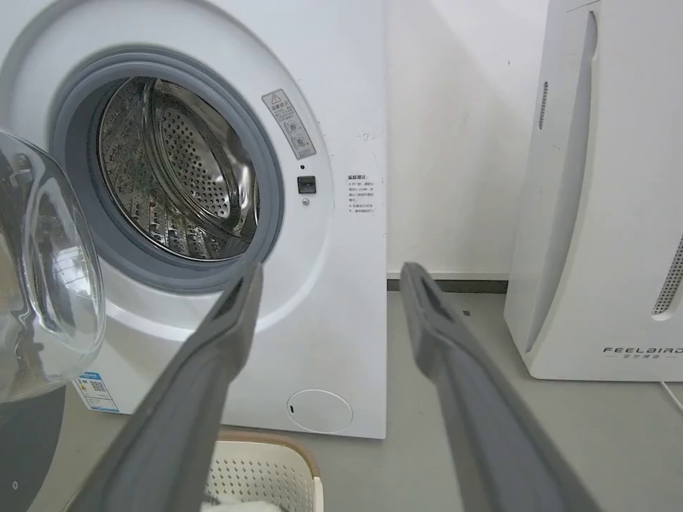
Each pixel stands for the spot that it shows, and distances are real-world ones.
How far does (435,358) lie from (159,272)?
54.8cm

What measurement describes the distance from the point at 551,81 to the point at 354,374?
57.3 cm

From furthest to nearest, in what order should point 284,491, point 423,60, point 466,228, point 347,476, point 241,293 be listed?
point 466,228 → point 423,60 → point 347,476 → point 284,491 → point 241,293

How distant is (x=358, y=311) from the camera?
19.22 inches

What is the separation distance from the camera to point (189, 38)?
37.0 cm

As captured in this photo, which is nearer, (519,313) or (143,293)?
(143,293)

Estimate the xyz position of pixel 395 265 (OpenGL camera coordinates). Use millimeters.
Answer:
(156, -26, -1018)

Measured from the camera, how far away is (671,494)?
0.52m

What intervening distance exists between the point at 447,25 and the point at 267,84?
55.5cm

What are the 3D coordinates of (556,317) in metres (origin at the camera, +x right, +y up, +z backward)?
(0.389, -0.111, -0.646)

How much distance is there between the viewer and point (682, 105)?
44.8cm

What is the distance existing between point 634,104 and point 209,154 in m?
0.78

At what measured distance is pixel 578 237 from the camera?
56.8cm

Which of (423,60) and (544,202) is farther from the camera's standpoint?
(423,60)

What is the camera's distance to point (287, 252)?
0.48 m

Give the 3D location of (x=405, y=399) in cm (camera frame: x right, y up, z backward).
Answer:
(13.1, -29.3, -72.3)

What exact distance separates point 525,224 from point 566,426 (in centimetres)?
38.7

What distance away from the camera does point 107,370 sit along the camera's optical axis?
0.62 m

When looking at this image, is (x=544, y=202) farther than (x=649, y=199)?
Yes

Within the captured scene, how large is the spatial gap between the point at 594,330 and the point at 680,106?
383mm

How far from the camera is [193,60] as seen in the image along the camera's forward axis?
38.3cm

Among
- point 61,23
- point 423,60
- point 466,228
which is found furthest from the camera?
point 466,228

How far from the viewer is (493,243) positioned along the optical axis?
95.1 centimetres
